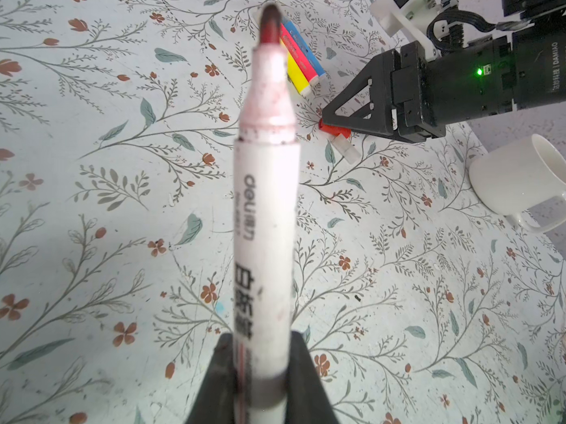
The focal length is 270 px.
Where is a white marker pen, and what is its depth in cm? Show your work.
Pixel: (265, 145)
Opposite edges: (235, 220), (295, 222)
Size in the image = sqrt((295 - 235)^2 + (222 - 220)^2) = 60 px
Physical size: about 1.3 cm
Distance from the camera = focal length * physical size / size in the image = 270 * 1.3 / 60 = 5.8 cm
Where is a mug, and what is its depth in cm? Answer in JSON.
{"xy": [520, 175], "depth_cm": 37.9}
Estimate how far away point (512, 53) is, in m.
0.201
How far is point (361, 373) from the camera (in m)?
0.226
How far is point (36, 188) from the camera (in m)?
0.186
